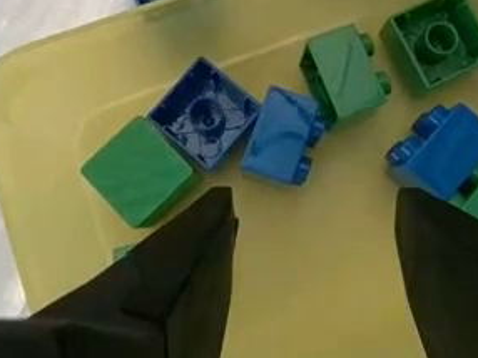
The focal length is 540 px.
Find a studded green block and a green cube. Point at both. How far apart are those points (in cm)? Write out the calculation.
Studded green block: at (350, 87), depth ~ 19.5 cm
Green cube: at (137, 171), depth ~ 18.9 cm
Difference across the image ~ 8.1 cm
Depth difference = 19.5 - 18.9 = 0.6 cm
Distance = sqrt(difference across the image**2 + depth difference**2) = sqrt(8.1**2 + 0.6**2) = 8.1 cm
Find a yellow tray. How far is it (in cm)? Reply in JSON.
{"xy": [320, 337], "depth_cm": 21.0}
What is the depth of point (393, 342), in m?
0.210
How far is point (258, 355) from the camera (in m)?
0.209
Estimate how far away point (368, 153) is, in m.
0.222
